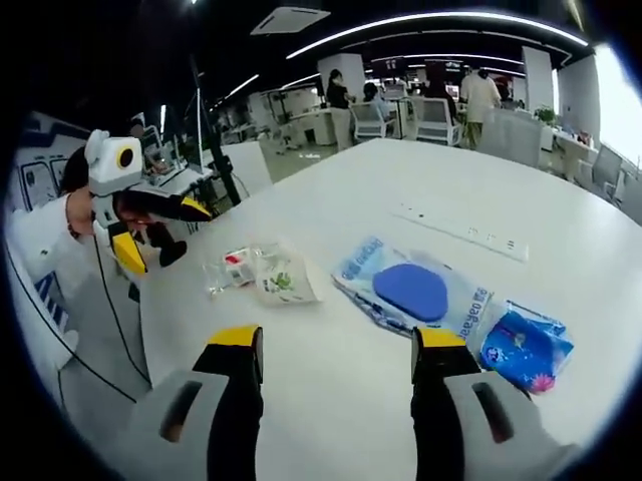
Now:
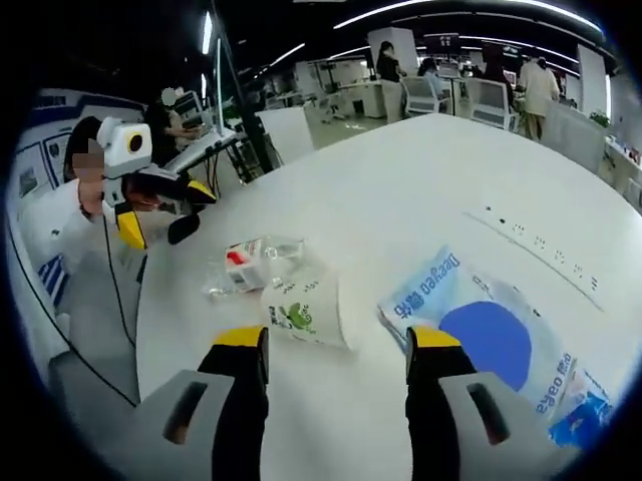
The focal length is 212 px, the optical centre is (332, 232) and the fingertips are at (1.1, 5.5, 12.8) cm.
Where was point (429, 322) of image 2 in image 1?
[366, 280]
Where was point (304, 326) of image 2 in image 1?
[286, 286]
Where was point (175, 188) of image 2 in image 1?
[168, 206]
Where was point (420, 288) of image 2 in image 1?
[357, 260]
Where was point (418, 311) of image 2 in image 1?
[358, 275]
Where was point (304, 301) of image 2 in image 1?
[285, 271]
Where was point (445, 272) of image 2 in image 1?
[373, 250]
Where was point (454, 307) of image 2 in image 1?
[382, 269]
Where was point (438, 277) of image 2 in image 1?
[369, 253]
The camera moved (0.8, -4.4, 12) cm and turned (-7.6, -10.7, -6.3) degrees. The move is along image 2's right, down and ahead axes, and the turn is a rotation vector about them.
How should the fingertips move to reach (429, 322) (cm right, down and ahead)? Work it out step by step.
Match in image 1: (366, 280)
Lens distortion: too large to triangulate
Depth by eye: about 16.7 cm
Right of the camera: about 8.9 cm
Down from the camera: about 8.2 cm
Offset = (right, down, depth) - fingertips = (8.9, 8.2, 16.7) - (1.1, 5.5, 12.8) = (7.8, 2.7, 3.9) cm
If I closed now, would that point be between the fingertips? no
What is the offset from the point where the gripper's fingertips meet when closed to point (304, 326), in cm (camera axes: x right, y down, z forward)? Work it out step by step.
Match in image 1: (286, 286)
Lens distortion: small
With the camera's turn undone = (286, 286) rotated by (7.6, 10.7, 6.3) degrees = (323, 253)
Shift in y = 253 - 326 = -73 px
Pixels from centre = 253 - 232 = 21 px
Depth = (focal length * move down - pixels from centre * move ahead) / shift = (212 * (-4.4) - 21 * 12) / (-73) = (-932.8 - 252) / (-73) = -1184.8 / (-73) = 16.2 cm
Right of the camera: about -2.4 cm
Down from the camera: about 7.7 cm
Offset = (right, down, depth) - fingertips = (-2.4, 7.7, 16.2) - (1.1, 5.5, 12.8) = (-3.5, 2.2, 3.4) cm
If I closed now, would that point be between the fingertips? no
